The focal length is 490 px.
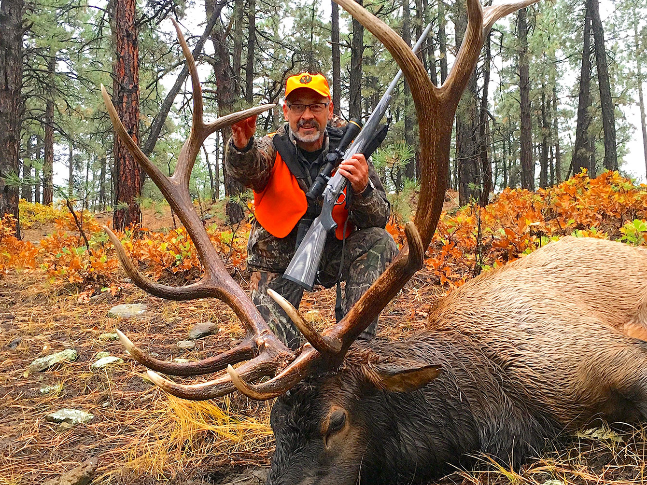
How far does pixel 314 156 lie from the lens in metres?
3.77

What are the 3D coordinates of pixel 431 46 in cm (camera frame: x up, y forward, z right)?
(511, 1280, 282)

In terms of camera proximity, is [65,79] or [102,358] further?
[65,79]

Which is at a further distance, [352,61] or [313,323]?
[352,61]

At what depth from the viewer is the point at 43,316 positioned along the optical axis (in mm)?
5412

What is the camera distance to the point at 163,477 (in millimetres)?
2503

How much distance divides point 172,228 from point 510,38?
23297mm

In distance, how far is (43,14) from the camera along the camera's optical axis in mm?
14152

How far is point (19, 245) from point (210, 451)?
7497 millimetres

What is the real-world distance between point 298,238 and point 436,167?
144 cm

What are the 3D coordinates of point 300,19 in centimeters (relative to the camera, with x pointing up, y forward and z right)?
(708, 1562, -74)

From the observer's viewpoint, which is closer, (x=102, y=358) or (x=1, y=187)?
(x=102, y=358)

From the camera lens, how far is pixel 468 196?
13.4 metres

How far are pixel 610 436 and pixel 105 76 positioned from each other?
22.2m

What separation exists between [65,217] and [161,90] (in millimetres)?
19500

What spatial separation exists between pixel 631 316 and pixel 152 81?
10.9 meters

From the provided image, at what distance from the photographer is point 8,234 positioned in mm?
8521

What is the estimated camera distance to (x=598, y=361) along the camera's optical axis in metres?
2.48

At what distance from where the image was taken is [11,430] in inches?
125

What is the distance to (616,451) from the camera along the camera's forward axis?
7.53 feet

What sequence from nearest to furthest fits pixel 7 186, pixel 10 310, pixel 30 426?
1. pixel 30 426
2. pixel 10 310
3. pixel 7 186

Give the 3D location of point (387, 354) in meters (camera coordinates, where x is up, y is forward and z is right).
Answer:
(-0.56, 2.42, 0.32)

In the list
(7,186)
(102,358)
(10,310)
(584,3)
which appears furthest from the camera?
(584,3)
